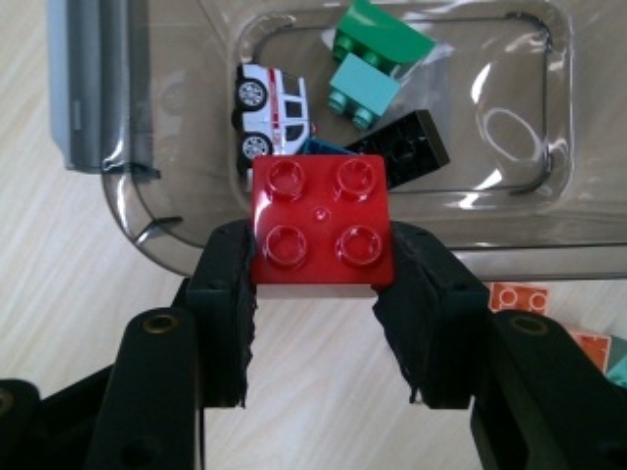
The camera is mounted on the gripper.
Knock the white toy car into the green brick seen at [381, 34]: which way does the green brick seen at [381, 34] go on camera, right or left?
=> Right
If the arms must not cross, with one working from the image's left and the other from its right, which object goes to the right arm, the white toy car or the green brick seen at [381, 34]?
=> The green brick
Viewing this photo on a small screen that starts at the top and scrolls down, which of the red four-stud brick seen at [320, 224] or the white toy car comes into view last?
=> The red four-stud brick
If a portrait-mode effect kept the foreground crisp and blurred the background, which of the red four-stud brick seen at [320, 224] or the teal brick seen at [363, 89] would end up blurrier?
=> The teal brick
